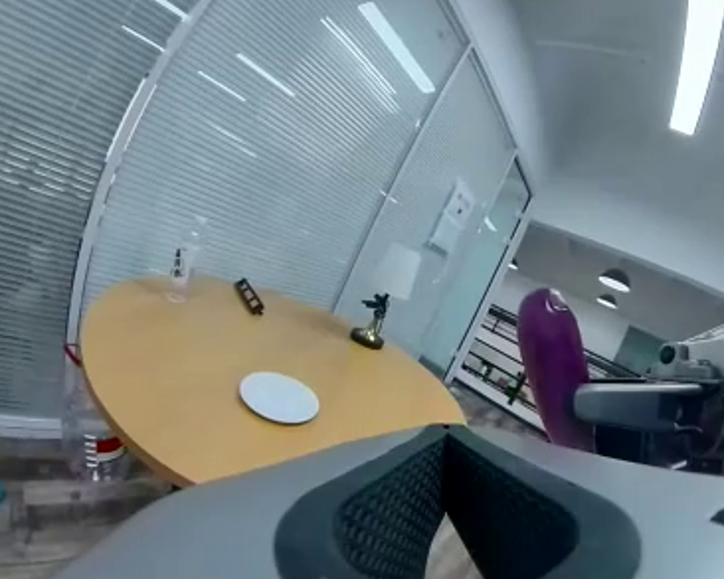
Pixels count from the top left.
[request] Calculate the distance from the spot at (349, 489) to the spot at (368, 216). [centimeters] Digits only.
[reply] 150.5
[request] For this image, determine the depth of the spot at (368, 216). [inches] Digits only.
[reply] 59.5
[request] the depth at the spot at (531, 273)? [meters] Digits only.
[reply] 4.277
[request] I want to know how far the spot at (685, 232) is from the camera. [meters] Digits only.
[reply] 1.759
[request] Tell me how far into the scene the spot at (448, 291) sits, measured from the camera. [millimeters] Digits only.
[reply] 2368
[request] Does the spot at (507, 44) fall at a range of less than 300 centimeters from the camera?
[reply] yes
